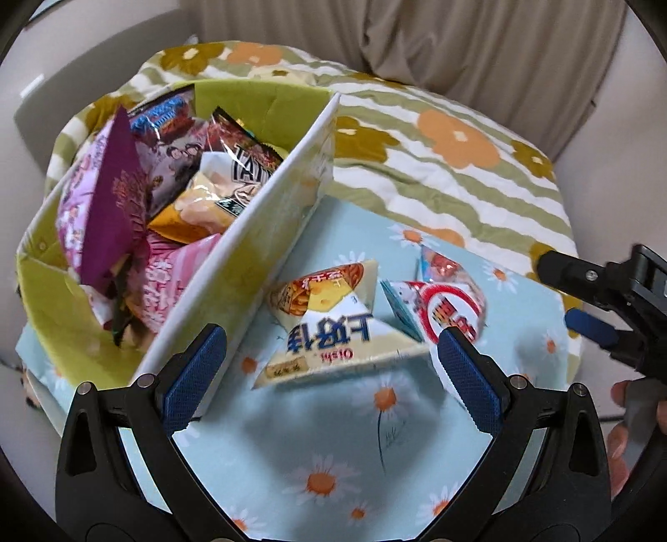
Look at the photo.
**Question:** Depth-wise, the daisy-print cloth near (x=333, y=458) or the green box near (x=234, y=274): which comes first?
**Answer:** the green box

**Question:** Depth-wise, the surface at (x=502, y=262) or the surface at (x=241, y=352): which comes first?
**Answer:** the surface at (x=241, y=352)

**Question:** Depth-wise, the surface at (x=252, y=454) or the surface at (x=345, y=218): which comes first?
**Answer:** the surface at (x=252, y=454)

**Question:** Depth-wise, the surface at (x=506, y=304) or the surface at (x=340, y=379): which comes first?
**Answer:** the surface at (x=340, y=379)

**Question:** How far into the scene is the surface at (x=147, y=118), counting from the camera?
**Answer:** about 0.170 m

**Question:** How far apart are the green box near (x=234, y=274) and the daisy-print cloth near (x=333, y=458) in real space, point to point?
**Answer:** about 0.177 m

